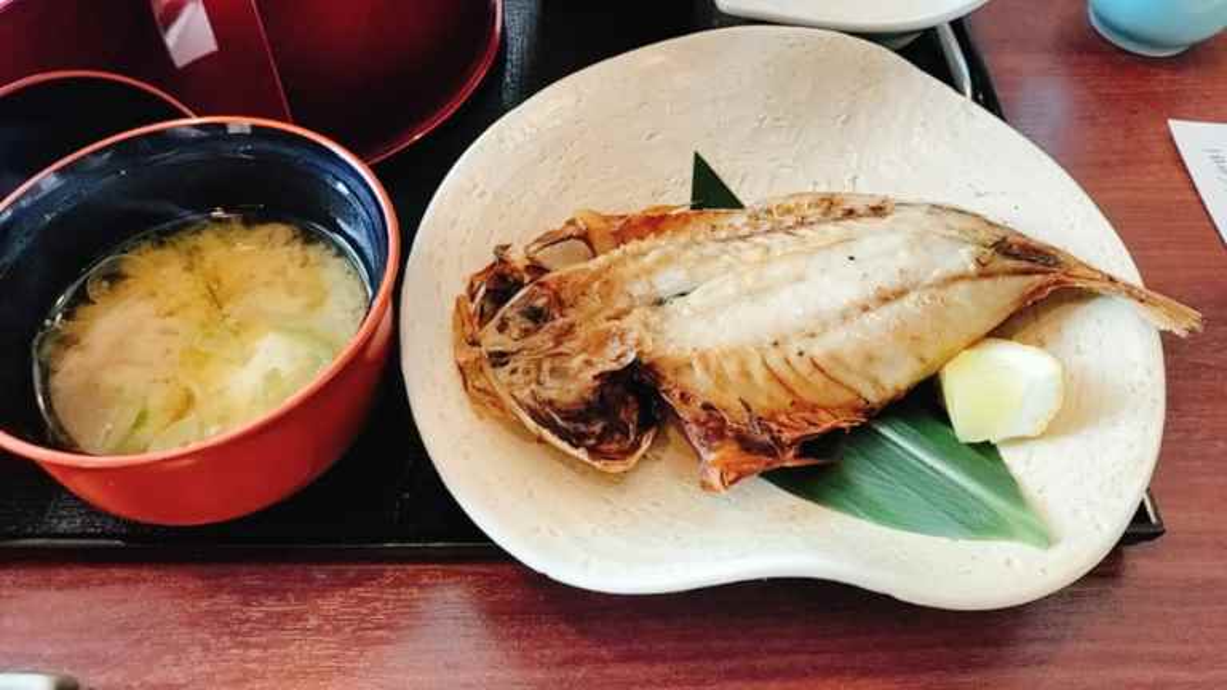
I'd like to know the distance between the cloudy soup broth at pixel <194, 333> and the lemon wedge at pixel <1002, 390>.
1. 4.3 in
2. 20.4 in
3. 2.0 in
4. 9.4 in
4
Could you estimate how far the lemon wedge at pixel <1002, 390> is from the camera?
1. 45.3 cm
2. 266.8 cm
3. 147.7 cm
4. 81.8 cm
1
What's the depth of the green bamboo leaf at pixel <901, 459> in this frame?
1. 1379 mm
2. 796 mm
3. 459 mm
3
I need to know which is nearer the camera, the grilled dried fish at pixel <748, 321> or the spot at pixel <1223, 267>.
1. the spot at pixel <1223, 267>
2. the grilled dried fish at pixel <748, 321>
2
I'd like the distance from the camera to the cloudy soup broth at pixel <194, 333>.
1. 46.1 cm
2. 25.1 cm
1
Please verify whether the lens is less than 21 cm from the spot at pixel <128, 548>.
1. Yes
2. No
2
